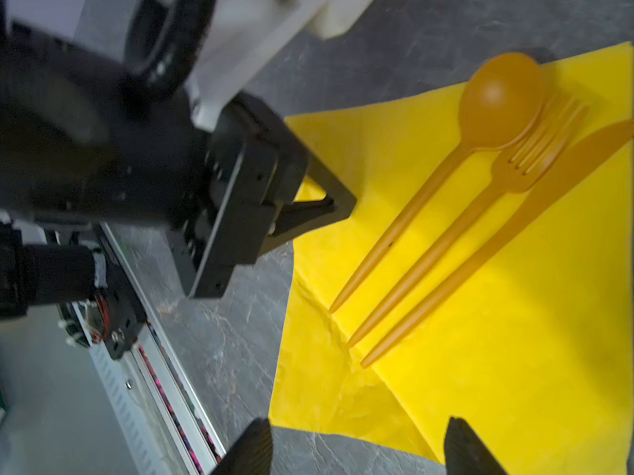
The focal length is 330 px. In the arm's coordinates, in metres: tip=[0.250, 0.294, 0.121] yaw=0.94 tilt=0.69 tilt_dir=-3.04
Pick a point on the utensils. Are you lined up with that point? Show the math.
Utensils: at (440, 245)
Where the gripper would land if lowered straight down: (443, 348)
Offset right in the picture: about -0.001 m
Offset up in the picture: about 0.055 m
Picture right, in the arm's axes = (cos(yaw), sin(yaw)) = (cos(0.94), sin(0.94)) = (0.590, 0.808)
Picture up, in the arm's axes = (-sin(yaw), cos(yaw)) = (-0.808, 0.590)
Move = offset right * picture right + offset up * picture up = -0.001 * (0.590, 0.808) + 0.055 * (-0.808, 0.590) = (-0.045, 0.032) m
Goal = tip + move = (0.250, 0.294) + (-0.045, 0.032) = (0.205, 0.326) m
Length of the move = sqrt((-0.045)^2 + 0.032^2) = 0.055 m
Lined up (within 0.02 m)? 0.055 >= 0.02, so no
